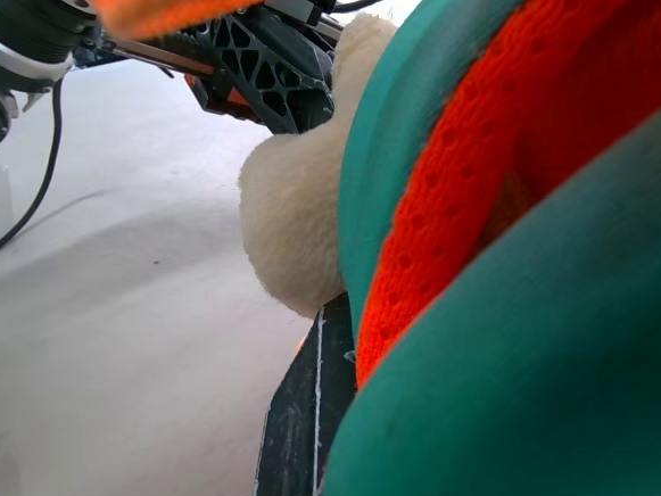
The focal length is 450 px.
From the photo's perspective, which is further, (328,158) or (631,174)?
(328,158)

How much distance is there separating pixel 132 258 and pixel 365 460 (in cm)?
29.9

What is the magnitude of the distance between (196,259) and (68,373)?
10.7 cm

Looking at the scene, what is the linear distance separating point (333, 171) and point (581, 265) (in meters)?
0.04

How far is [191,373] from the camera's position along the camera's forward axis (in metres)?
0.26

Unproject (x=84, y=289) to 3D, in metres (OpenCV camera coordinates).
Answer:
(-0.168, 0.028, 0.305)

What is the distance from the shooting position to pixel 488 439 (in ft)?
0.20

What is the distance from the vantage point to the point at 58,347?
272 millimetres

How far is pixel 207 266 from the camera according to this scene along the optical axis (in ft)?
1.04

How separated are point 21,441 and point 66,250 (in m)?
0.15

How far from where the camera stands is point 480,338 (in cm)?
6.2

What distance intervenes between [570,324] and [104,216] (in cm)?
37.4

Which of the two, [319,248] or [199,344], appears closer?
[319,248]

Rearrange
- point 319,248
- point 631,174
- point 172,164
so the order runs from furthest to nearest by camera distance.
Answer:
point 172,164, point 319,248, point 631,174

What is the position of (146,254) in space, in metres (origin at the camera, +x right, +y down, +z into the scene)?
(-0.135, 0.005, 0.330)

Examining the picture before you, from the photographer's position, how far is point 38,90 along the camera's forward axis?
0.24 meters

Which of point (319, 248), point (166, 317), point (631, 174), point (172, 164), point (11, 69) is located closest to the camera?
point (631, 174)

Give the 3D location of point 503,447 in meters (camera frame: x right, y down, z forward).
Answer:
(0.024, 0.028, 0.061)

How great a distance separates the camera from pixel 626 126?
0.226ft

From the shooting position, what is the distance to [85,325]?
28.3 cm

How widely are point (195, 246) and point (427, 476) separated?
29.7 centimetres

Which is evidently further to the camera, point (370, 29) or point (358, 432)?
point (370, 29)

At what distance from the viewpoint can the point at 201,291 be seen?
0.30 m
